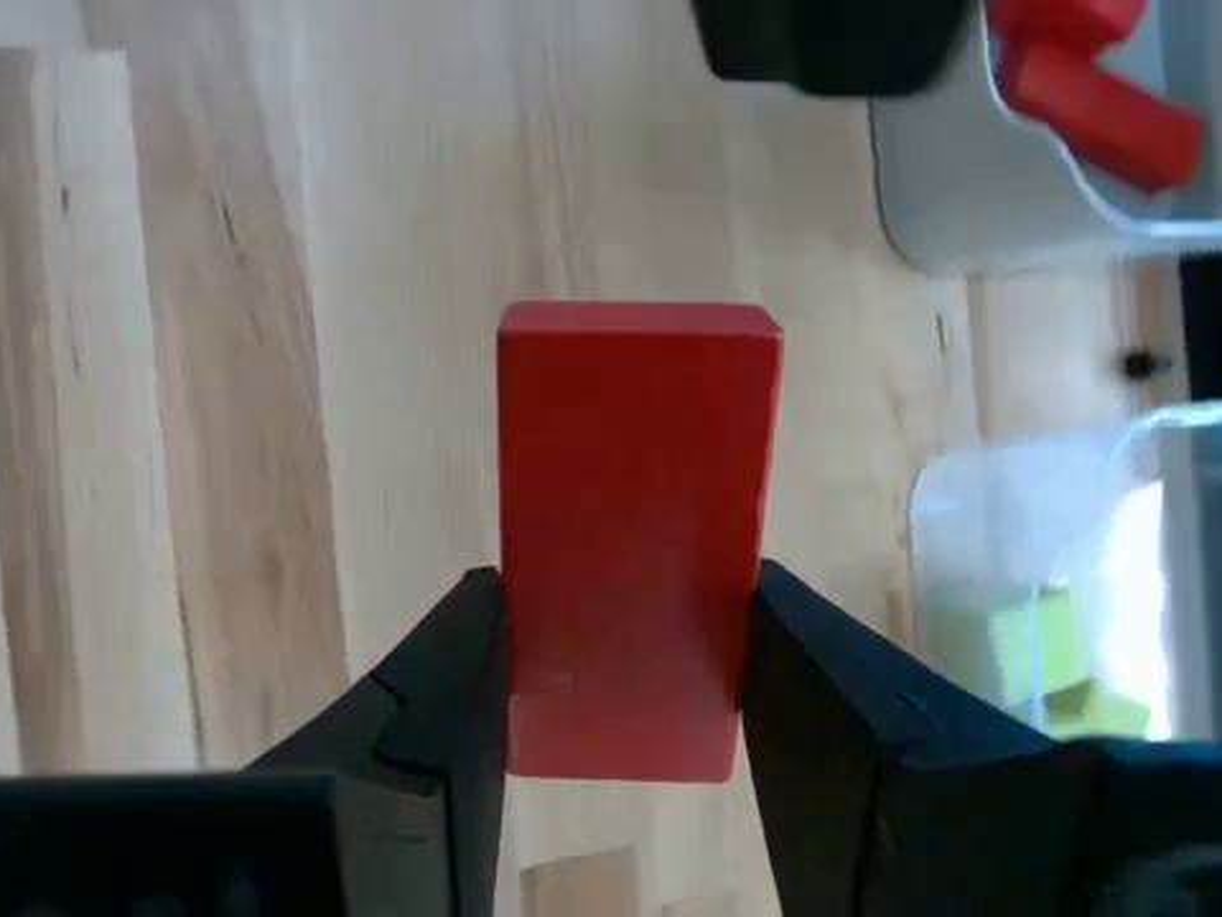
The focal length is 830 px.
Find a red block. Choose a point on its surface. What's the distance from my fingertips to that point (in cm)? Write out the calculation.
Where the fingertips would meet: pixel (615, 599), depth ≈ 10.9 cm
Red block: pixel (635, 380), depth ≈ 8.7 cm
Forward = object depth − fingertip depth = 8.7 − 10.9 = -2.2 cm
Right of the fingertips ≈ 0.0 cm
Down from the fingertips ≈ -2.7 cm
Total distance = √(forward² + right² + down²) = √((-2.2)² + 0.0² + (-2.7)²) = 3.5 cm
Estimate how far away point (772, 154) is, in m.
0.27
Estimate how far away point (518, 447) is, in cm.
9.0
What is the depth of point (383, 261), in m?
0.24
